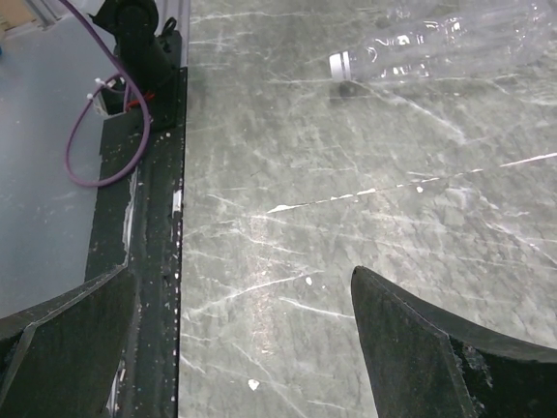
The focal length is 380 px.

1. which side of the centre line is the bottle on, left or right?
right
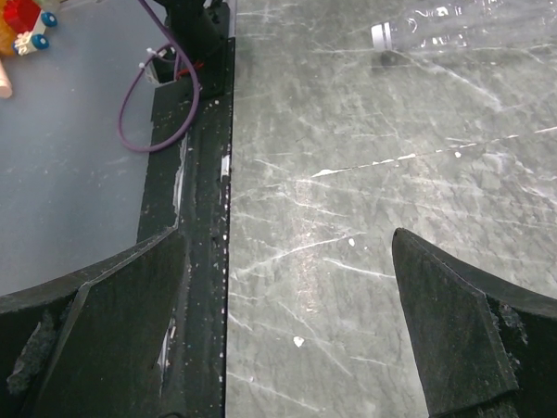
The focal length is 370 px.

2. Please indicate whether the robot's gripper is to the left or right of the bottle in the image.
left
